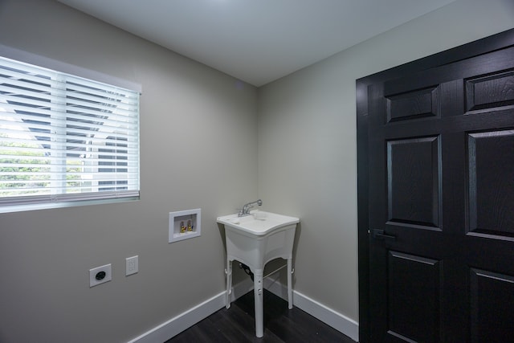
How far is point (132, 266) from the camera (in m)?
1.47
